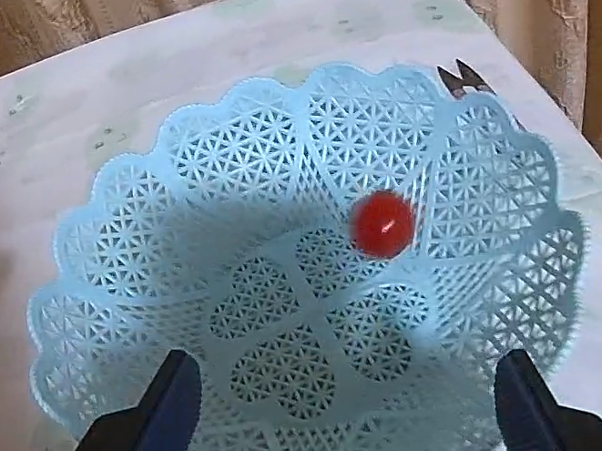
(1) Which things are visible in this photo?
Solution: Blue basket, red round item, dark pointed tips, patterned covering, brownish fabric, gripper fingertips
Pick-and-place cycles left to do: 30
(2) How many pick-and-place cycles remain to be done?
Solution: There are 30 pick-and-place cycles left to do.
(3) Looking at the picture, what's the actual width of the red fruit seen at (383, 224)? I need it in cm.
Solution: 3.0 cm.
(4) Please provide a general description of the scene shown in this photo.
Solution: A light blue plastic basket with a scalloped rim and a lattice pattern rests on a pale, patterned surface, with a round red item inside it. Two dark gripper fingertips appear at the bottom edge, and a pair of dark, pointed metal tips is visible behind the basket. Brownish fabric with vertical folds can be seen in the background.
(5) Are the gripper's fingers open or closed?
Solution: Open
(6) For the log: distance between the basket seen at (131, 206) and the red fruit seen at (383, 224)? I need it in cm.
Solution: 11.9 cm.
